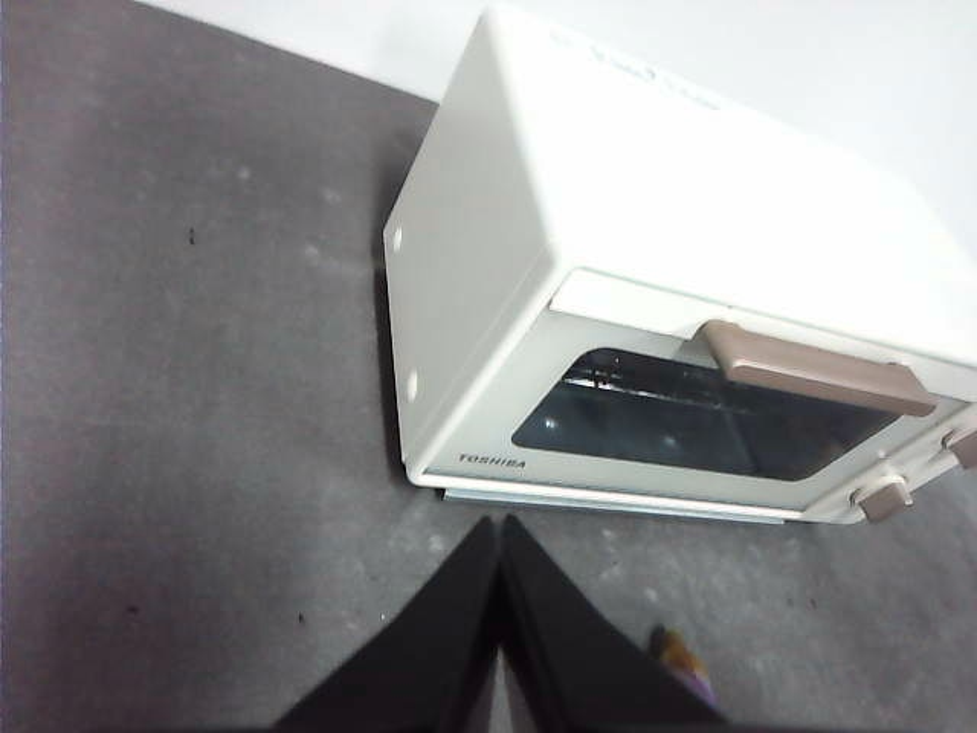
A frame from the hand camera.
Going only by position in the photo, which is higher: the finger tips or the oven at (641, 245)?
the oven at (641, 245)

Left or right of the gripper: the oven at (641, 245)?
right

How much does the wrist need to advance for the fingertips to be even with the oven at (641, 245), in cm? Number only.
17.4

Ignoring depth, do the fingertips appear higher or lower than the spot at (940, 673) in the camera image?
higher

